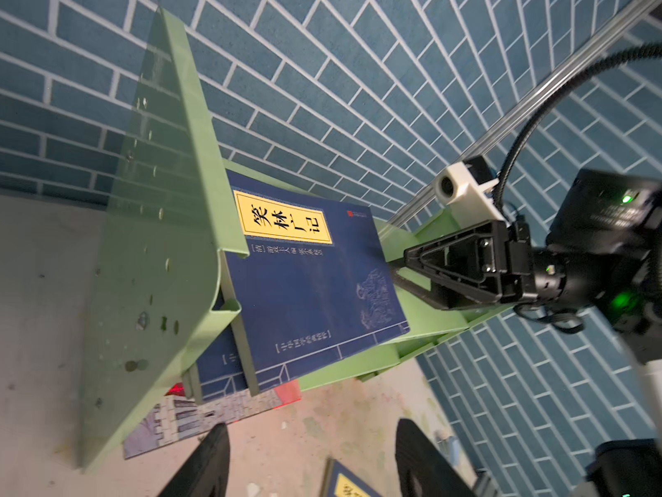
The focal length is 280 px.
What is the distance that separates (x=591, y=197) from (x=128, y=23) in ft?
1.633

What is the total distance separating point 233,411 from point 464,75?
71.6cm

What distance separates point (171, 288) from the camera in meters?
0.122

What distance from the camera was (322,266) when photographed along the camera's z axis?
0.710 ft

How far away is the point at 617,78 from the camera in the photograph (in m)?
0.711

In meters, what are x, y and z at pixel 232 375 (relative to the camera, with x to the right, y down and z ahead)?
(-0.052, 0.062, 0.137)

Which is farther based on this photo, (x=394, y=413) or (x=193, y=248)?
(x=394, y=413)

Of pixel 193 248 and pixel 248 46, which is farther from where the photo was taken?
pixel 248 46

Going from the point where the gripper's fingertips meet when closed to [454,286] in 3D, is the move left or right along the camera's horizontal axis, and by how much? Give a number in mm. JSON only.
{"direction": "right", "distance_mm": 111}

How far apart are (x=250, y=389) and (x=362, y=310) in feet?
0.370

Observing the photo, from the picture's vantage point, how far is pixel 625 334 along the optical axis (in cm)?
25.5

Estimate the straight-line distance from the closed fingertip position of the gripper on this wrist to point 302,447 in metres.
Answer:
0.447

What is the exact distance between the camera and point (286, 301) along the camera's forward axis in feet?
0.576

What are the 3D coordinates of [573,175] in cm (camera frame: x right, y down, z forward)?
(58.5, -16.2, 73.8)

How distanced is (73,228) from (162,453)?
0.337 metres

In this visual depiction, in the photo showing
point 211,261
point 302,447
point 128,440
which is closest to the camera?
point 211,261

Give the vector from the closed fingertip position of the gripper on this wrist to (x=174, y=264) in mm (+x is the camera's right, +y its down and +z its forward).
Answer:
(-65, -51, 34)

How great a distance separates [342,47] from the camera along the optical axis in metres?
0.465

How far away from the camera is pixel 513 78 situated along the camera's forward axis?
71.3cm

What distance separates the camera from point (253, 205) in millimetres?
194

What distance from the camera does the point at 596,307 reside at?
273 mm

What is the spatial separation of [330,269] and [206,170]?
5.08 inches

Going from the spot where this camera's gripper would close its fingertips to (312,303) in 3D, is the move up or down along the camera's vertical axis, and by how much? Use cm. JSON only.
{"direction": "up", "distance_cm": 2.2}

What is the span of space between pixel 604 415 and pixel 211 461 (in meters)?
0.928

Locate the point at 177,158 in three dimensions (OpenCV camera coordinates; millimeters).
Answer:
(-73, -39, 131)

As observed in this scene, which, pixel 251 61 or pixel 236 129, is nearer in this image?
pixel 251 61

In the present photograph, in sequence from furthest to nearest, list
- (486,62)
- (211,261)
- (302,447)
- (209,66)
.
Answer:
(486,62) > (302,447) > (209,66) > (211,261)
